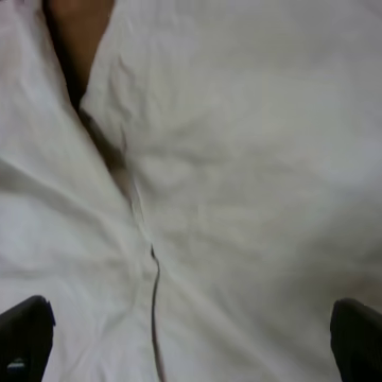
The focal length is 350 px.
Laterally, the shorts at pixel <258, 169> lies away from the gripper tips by 5.0 centimeters right.
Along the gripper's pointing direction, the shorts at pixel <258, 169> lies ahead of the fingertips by 17.4 centimeters.
